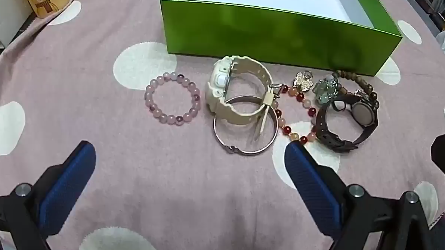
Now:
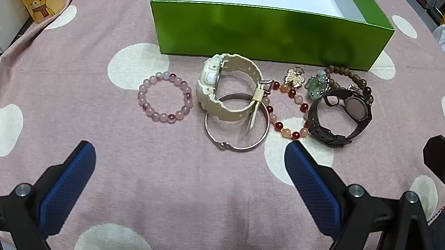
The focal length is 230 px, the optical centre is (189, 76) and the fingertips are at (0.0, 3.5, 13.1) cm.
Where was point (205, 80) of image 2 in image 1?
[215, 82]
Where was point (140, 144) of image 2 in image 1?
[147, 146]
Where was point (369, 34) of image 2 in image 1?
[377, 39]
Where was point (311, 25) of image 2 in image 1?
[320, 29]
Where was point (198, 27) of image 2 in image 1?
[207, 28]
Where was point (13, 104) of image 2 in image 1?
[14, 101]
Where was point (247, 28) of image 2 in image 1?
[256, 30]
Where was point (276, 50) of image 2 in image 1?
[284, 52]
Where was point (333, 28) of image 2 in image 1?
[342, 33]
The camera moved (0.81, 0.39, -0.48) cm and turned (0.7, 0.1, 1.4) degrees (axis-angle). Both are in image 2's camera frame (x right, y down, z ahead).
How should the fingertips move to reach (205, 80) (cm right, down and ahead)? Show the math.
Same point in image 1: (215, 82)
Lens distortion: small
Without the rotation = (215, 82) rotated by (-0.7, -0.1, -1.4) degrees = (215, 84)
Disparity in x = 215 - 205 = 10 px
Pixels from centre = 215 - 189 = 26 px
Depth = (focal length * move right - pixels from centre * move ahead) / disparity = (230 * 0.81 - 26 * (-0.48)) / 10 = (186.3 - (-12.48)) / 10 = 198.78 / 10 = 19.9 cm
Right of the camera = (x - centre x) * depth / focal length = (205 - 189) * 19.9 / 230 = 1.4 cm
Down from the camera = (y - centre y) * depth / focal length = (80 - 76) * 19.9 / 230 = 0.3 cm
Offset = (right, down, depth) - fingertips = (1.4, 0.3, 19.9) - (0.0, 3.5, 13.1) = (1.4, -3.2, 6.8) cm
Would the fingertips close on that exact spot? no
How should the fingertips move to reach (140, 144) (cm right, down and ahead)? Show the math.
Same point in image 1: (147, 146)
Lens distortion: small
Without the rotation = (147, 146) rotated by (-0.7, -0.1, -1.4) degrees = (148, 150)
Disparity in x = 148 - 140 = 8 px, too small to triangulate
Estimated depth ≈ 19.9 cm
Right of the camera ≈ -4.4 cm
Down from the camera ≈ 6.1 cm
Offset = (right, down, depth) - fingertips = (-4.4, 6.1, 19.9) - (0.0, 3.5, 13.1) = (-4.4, 2.6, 6.8) cm
Would the fingertips close on that exact spot? no
